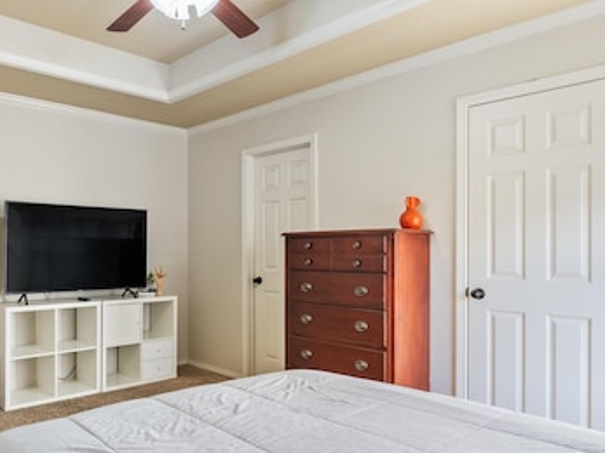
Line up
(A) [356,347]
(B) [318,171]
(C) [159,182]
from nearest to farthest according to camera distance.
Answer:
(A) [356,347] < (B) [318,171] < (C) [159,182]

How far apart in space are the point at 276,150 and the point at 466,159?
1636 mm

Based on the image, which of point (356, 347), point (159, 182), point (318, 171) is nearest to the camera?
point (356, 347)

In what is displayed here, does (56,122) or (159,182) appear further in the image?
(159,182)

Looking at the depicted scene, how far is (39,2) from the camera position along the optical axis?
9.97 ft

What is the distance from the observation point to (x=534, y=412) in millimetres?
3104

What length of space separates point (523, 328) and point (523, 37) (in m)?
1.60

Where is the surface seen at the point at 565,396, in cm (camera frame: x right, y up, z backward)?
(133, -89, -298)

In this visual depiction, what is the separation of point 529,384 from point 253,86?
8.54 feet

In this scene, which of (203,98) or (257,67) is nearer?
(257,67)

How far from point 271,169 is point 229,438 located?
3390mm

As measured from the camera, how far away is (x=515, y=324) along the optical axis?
3.18 metres

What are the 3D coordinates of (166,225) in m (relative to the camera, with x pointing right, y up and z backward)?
(-1.34, 0.01, -5.04)

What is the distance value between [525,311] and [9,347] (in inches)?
131

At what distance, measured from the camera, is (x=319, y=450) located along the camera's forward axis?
1.34 m

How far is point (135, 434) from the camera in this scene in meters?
1.36

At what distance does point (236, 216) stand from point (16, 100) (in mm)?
2065

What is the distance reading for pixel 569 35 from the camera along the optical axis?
3.07 metres

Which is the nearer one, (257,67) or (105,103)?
(257,67)

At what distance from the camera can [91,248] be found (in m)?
4.15

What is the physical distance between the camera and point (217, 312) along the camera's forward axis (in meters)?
4.88

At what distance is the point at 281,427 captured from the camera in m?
1.49

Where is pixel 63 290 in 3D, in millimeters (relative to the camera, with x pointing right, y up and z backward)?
(-1905, -507, -3951)
